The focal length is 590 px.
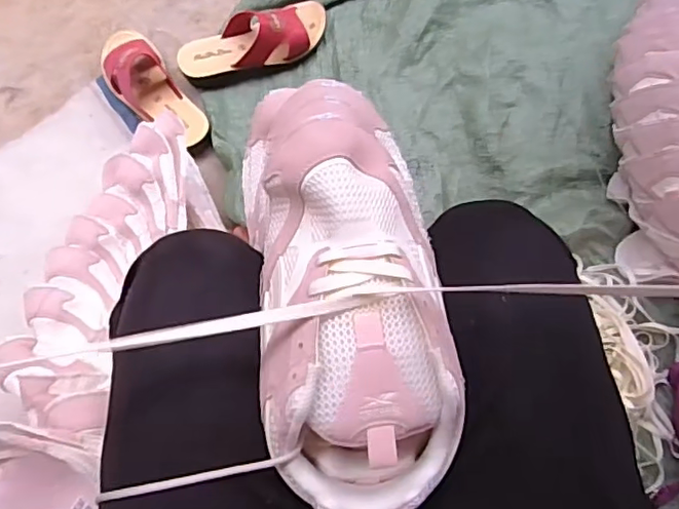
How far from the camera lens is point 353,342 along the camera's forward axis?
339 millimetres

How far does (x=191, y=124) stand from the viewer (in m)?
0.828

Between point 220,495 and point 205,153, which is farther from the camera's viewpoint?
point 205,153

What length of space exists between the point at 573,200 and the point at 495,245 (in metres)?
0.432

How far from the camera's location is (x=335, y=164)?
0.360 meters

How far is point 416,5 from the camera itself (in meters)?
0.892

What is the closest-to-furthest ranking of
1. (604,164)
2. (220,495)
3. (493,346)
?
(220,495) < (493,346) < (604,164)

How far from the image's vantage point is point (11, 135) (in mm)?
885

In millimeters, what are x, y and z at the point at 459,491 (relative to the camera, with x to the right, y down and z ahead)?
(75, 145, 371)

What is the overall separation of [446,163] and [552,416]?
522mm

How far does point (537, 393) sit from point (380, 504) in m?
0.124

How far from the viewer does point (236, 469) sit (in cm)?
35.2

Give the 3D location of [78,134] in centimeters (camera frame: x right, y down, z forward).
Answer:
(-37.8, -17.6, 87.7)

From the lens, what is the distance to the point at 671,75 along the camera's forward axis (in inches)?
28.28

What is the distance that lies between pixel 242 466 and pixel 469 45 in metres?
0.748

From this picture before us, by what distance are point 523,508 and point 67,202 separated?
0.739 meters

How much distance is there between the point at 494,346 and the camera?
0.385 metres

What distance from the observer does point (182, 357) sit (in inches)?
14.43

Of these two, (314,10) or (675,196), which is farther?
(314,10)

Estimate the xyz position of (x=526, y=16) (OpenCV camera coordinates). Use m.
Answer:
(0.296, -0.375, 0.897)

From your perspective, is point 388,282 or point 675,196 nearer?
point 388,282

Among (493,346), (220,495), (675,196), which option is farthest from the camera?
(675,196)

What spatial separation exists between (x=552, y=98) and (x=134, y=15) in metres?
0.656
